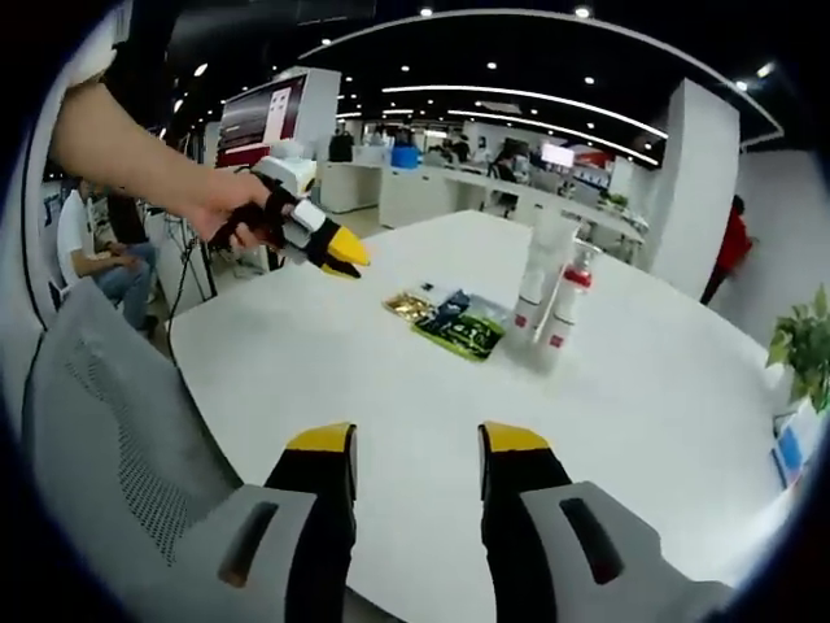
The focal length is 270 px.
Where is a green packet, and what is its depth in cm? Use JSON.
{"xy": [468, 323], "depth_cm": 40.6}
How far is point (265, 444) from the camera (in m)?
0.208
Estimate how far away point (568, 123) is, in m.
4.049
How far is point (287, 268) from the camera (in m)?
0.512
